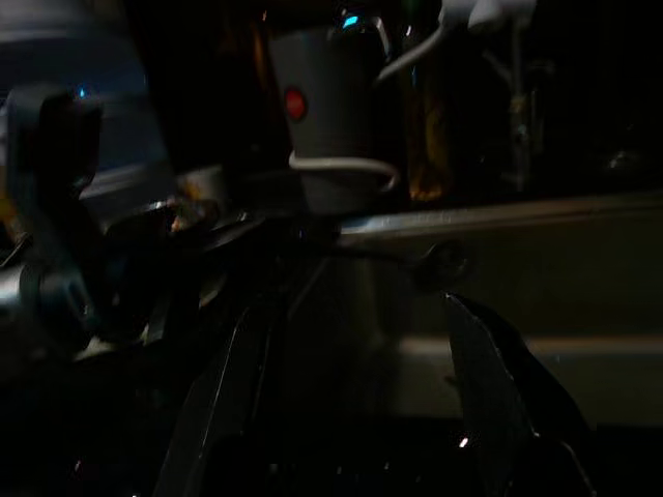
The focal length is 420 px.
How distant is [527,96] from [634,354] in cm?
35.5

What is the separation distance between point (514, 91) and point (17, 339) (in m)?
0.569

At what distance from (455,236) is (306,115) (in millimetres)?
259

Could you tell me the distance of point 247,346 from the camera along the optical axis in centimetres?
8.1

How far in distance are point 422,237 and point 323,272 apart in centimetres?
15.3

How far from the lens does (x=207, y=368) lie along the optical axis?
0.077 meters

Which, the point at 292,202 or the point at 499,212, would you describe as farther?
the point at 292,202

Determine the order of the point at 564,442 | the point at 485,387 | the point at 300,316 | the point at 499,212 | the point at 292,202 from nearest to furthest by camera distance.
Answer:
the point at 564,442, the point at 485,387, the point at 300,316, the point at 499,212, the point at 292,202

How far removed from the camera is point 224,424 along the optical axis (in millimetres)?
67

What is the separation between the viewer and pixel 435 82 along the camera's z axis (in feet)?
1.774

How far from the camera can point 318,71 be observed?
1.755ft

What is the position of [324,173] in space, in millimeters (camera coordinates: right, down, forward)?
(-7, -90, 583)

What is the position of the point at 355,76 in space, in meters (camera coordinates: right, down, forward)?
(0.034, -0.213, 0.549)

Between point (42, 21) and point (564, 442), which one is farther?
point (42, 21)

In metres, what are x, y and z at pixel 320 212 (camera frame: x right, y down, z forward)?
(-0.014, -0.038, 0.620)

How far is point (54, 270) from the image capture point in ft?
0.610

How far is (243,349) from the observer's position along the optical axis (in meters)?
0.081

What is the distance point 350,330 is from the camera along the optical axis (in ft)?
1.866

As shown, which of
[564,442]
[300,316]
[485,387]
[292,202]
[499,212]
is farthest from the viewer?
[292,202]

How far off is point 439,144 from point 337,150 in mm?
141

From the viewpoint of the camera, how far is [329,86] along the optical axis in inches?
21.30

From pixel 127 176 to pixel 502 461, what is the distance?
0.654 metres
